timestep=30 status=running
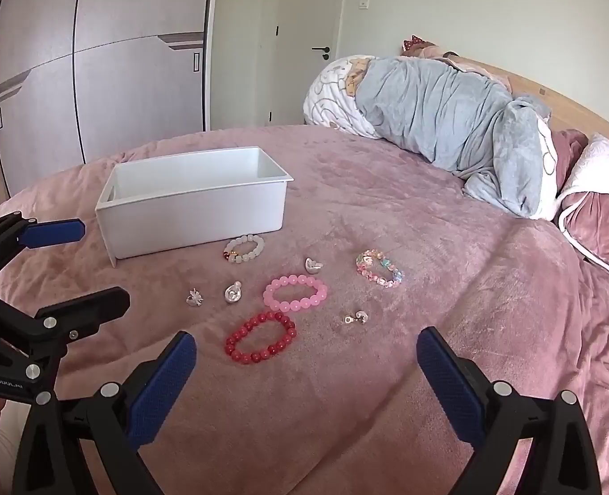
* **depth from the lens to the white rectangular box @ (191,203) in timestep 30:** 36 cm.
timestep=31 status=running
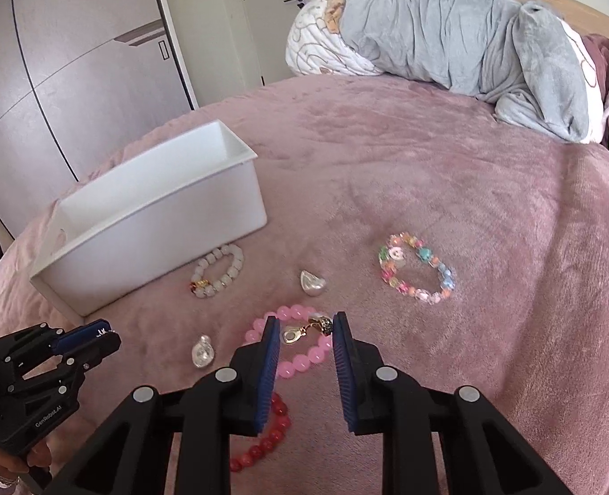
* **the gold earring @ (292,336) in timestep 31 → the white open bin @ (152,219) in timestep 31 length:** 18 cm.
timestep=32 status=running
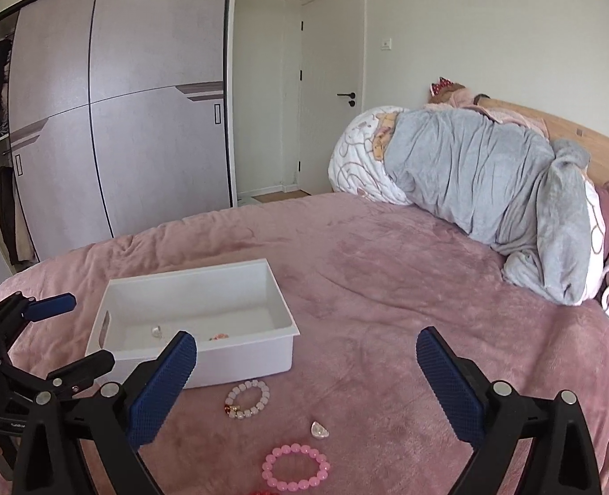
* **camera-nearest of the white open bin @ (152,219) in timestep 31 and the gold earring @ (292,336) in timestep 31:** The gold earring.
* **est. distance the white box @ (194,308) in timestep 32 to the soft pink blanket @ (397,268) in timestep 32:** 47 cm.
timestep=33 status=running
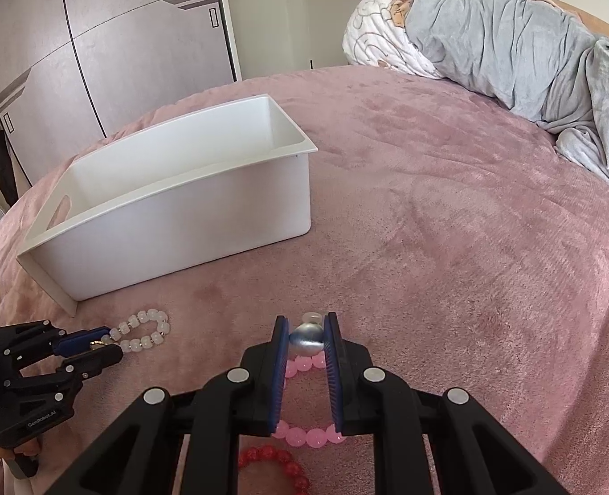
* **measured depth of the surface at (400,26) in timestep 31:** 59 cm.
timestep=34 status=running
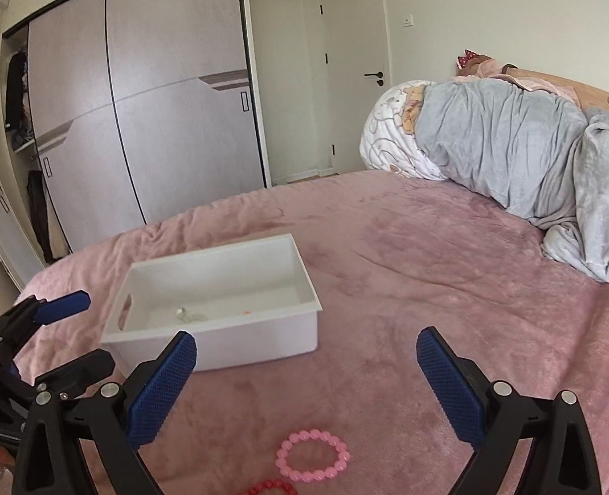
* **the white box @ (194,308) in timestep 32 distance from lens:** 46 cm.
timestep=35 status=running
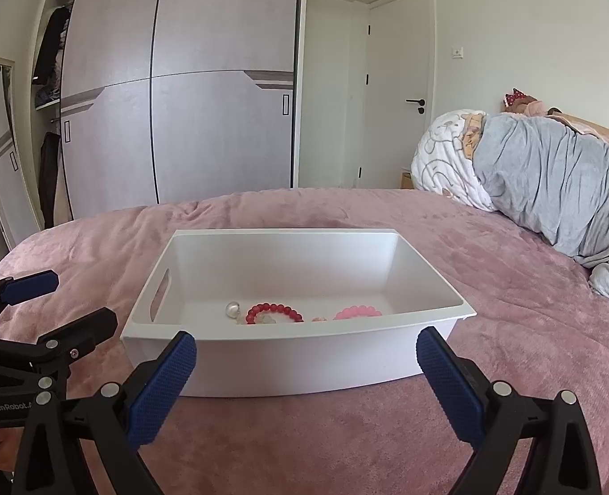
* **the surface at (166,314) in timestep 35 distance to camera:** 26 cm.
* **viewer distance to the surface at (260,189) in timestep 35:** 182 cm.
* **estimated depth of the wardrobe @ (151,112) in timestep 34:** 139 cm.
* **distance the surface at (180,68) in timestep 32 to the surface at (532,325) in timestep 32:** 206 cm.
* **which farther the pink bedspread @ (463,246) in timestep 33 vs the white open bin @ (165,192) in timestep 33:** The pink bedspread.
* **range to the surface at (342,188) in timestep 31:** 35 cm.
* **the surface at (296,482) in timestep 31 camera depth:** 12 cm.
